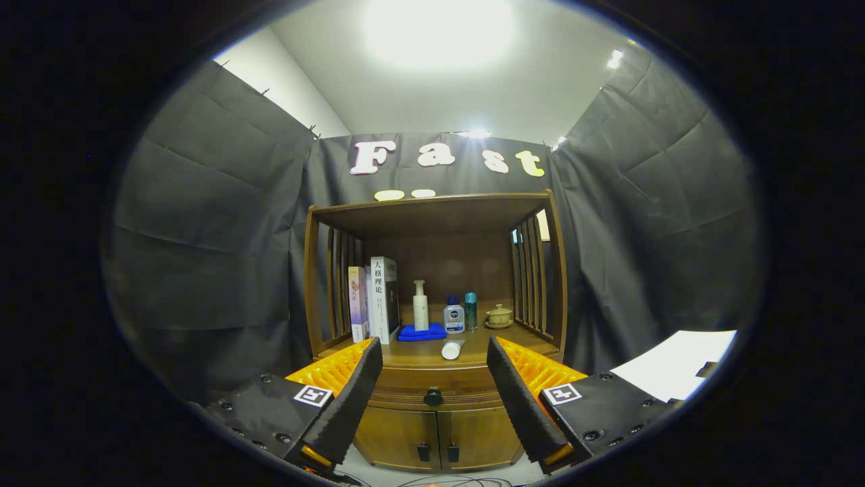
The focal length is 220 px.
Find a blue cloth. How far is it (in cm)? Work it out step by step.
Position in the image: (409, 335)
Endpoints: (399, 334), (444, 330)
Apparent size = √((444 − 399)² + (334 − 330)²) = 45 px
True size ≈ 12.6 cm
Depth = focal length × true size / apparent size = 220 × 12.6 / 45 = 61.6 cm
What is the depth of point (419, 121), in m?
1.984
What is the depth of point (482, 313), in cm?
73.9
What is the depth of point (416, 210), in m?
0.510
